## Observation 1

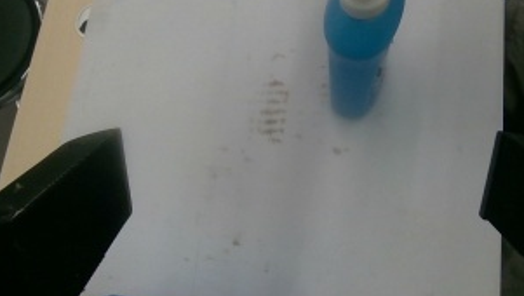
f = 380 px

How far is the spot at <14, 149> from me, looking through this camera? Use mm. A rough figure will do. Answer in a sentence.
The range from the camera to the spot at <14, 149> is 510 mm.
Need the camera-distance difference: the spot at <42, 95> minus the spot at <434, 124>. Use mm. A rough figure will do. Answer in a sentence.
The extra depth of the spot at <42, 95> over the spot at <434, 124> is 130 mm.
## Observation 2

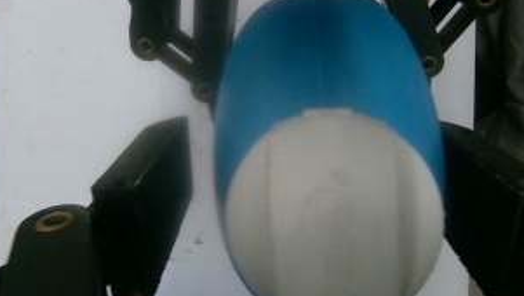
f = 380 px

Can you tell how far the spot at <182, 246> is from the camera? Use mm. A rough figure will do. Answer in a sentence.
From the viewpoint of this photo, the spot at <182, 246> is 387 mm away.
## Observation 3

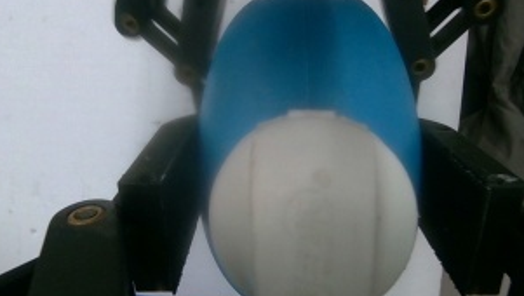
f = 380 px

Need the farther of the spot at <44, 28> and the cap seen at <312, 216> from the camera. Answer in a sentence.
Comparing the spot at <44, 28> with the cap seen at <312, 216>, the object at greater depth is the spot at <44, 28>.
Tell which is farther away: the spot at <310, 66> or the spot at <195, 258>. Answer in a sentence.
For the spot at <310, 66> versus the spot at <195, 258>, the deeper object is the spot at <195, 258>.
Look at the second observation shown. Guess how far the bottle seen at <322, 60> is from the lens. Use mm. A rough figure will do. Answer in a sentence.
The scene depth at the bottle seen at <322, 60> is 61 mm.
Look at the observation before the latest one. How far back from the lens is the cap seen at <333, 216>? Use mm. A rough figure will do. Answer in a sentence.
The camera is separated from the cap seen at <333, 216> by 39 mm.
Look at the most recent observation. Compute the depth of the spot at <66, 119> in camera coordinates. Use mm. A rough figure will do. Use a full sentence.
The camera's distance to the spot at <66, 119> comes out to 386 mm.
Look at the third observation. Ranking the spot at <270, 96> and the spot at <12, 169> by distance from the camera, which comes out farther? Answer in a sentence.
Comparing the spot at <270, 96> with the spot at <12, 169>, the object at greater depth is the spot at <12, 169>.
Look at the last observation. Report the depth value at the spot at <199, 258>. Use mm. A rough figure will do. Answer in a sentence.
From where the picture was taken, the spot at <199, 258> is about 382 mm away.
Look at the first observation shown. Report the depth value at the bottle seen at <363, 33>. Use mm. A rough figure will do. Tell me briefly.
The depth of the bottle seen at <363, 33> is 245 mm.
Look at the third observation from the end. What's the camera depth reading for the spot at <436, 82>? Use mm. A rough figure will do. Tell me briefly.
The spot at <436, 82> sits 398 mm from the camera.
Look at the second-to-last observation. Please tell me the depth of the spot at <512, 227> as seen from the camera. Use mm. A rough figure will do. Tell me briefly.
The spot at <512, 227> is at a depth of 83 mm.
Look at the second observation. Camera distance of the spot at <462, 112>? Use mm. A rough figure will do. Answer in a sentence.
The estimated depth of the spot at <462, 112> from the camera is 347 mm.
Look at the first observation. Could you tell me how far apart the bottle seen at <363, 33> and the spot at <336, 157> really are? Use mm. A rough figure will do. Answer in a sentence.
The distance separating the bottle seen at <363, 33> and the spot at <336, 157> is roughly 181 mm.
